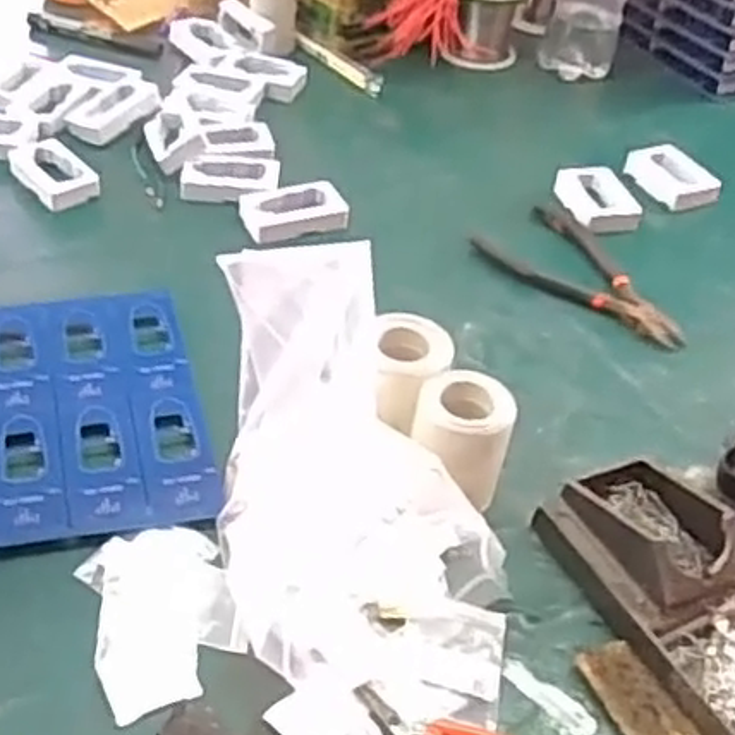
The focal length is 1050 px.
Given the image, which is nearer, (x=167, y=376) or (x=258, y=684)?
(x=258, y=684)

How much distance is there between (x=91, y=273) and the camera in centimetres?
68.3

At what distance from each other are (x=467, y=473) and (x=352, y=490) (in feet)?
0.189

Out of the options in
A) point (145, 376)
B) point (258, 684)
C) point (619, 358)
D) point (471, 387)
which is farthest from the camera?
point (619, 358)

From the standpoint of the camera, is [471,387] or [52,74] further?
[52,74]

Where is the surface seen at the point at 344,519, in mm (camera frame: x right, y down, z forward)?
(-12, 77, 530)

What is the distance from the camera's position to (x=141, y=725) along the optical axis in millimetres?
446

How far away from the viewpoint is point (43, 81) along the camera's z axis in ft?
2.737

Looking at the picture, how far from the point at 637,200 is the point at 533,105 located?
0.512ft

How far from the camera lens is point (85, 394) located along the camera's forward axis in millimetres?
586

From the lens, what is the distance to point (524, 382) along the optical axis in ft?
2.101

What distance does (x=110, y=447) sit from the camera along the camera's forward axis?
557 millimetres

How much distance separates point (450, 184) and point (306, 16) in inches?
9.22

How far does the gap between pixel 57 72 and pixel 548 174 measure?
1.318 ft

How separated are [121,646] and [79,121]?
0.469m

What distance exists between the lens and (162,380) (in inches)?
23.61

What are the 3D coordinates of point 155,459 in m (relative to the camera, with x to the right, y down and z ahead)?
(-0.114, 0.049, 0.555)

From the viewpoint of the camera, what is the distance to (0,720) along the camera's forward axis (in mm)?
443

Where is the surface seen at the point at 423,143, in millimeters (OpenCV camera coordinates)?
(42, -177, 852)

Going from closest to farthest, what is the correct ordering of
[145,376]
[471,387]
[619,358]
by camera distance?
[471,387]
[145,376]
[619,358]

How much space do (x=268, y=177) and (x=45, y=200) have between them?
0.160m

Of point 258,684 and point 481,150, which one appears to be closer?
point 258,684

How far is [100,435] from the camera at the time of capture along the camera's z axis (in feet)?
1.851
